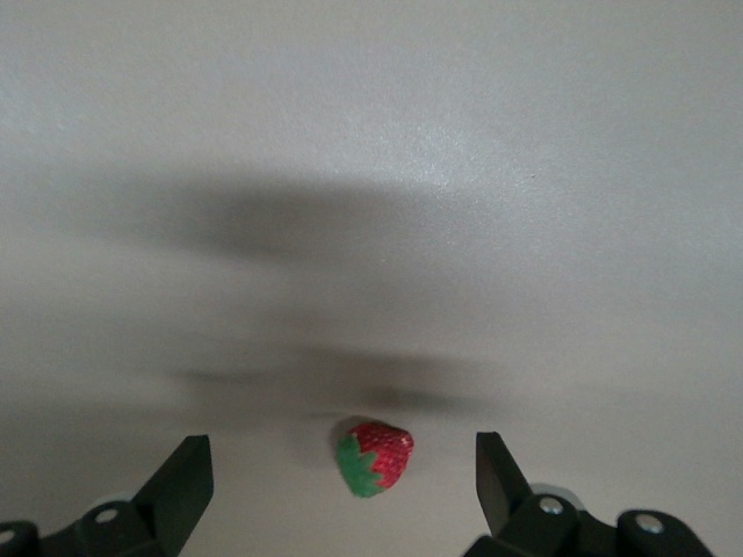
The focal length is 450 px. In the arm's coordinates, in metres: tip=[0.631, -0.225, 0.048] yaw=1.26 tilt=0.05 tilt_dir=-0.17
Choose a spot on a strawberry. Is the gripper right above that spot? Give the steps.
Strawberry: pixel (373, 455)
Going straight down, the gripper lands at: (349, 386)
Offset right in the image ≈ 0.011 m
Offset up in the image ≈ -0.025 m
Image right, in the arm's axes = (cos(yaw), sin(yaw)) = (cos(1.26), sin(1.26)) = (0.306, 0.952)
Image up, in the arm's axes = (-sin(yaw), cos(yaw)) = (-0.952, 0.306)
Move = offset right × image right + offset up × image up = 0.011 × (0.306, 0.952) + (-0.025) × (-0.952, 0.306) = (0.027, 0.003) m
Target = tip + move = (0.631, -0.225) + (0.027, 0.003) = (0.658, -0.222) m
Length of the move = √(0.027² + 0.003²) = 0.027 m
Lined up (within 0.02 m)? 0.027 ≥ 0.02, so no
